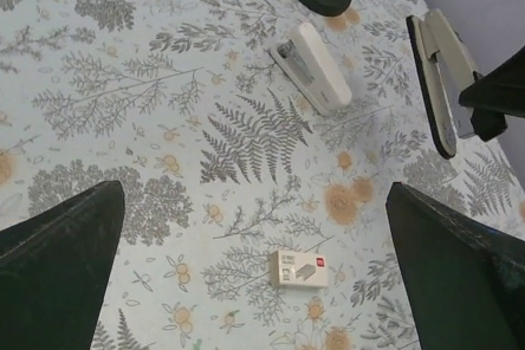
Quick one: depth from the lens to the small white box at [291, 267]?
Approximately 16.5 inches
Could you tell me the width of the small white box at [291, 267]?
Approximately 1.2 inches
